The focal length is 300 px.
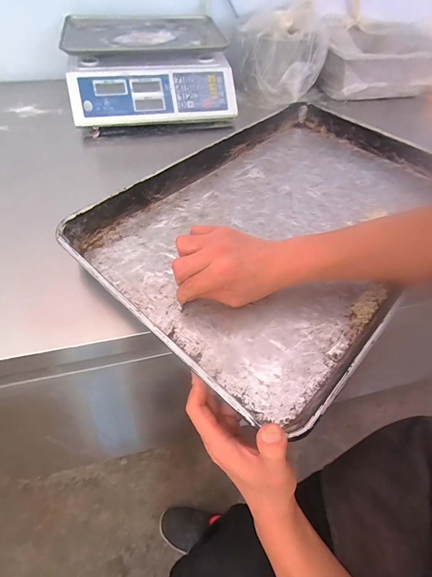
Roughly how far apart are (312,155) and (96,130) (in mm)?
450

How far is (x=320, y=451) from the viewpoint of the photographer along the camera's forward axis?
1012 mm

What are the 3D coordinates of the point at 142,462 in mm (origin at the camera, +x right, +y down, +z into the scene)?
(-246, 589, 1000)

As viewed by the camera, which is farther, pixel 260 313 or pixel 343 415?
pixel 343 415

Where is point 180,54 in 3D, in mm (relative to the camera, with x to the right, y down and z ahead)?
(-72, -496, 676)

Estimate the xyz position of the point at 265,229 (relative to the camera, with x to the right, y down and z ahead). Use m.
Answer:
(0.082, -0.094, 0.489)

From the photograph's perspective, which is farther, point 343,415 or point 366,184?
point 343,415

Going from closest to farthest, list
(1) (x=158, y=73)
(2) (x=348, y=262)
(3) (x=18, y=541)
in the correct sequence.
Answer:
(2) (x=348, y=262) → (1) (x=158, y=73) → (3) (x=18, y=541)

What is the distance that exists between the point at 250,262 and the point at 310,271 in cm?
7.4

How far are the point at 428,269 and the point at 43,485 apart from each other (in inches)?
47.70

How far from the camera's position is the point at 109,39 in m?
0.705

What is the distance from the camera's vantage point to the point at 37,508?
94.4 centimetres

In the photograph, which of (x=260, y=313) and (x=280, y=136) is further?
(x=280, y=136)

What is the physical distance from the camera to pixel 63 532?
87.6cm

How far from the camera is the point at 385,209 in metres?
0.522

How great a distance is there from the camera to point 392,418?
1065mm

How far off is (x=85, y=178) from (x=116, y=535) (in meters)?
0.981

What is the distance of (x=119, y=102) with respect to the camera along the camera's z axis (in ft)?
2.118

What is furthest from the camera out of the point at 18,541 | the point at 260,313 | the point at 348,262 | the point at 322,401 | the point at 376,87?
the point at 18,541

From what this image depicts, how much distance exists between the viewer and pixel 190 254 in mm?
354

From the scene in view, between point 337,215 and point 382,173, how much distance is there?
0.181 m

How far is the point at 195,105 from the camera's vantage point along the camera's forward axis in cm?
66.6

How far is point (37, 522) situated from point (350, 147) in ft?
4.445
